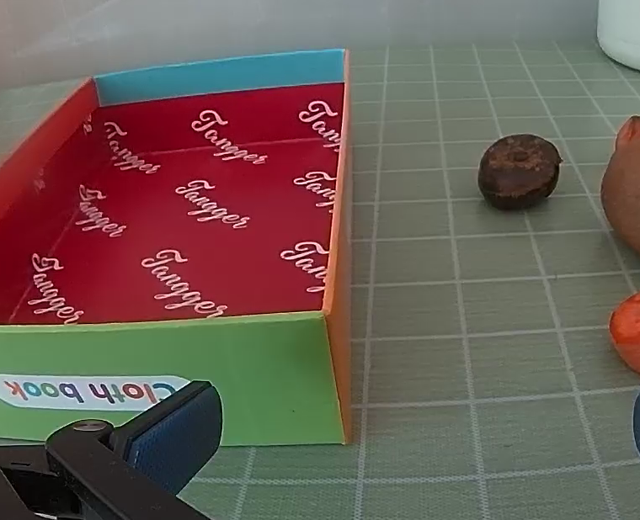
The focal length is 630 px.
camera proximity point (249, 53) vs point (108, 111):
point (108, 111)
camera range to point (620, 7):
42.1 cm
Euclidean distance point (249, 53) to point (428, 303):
42.1 cm
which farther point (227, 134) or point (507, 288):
point (227, 134)
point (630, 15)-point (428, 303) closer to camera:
point (428, 303)
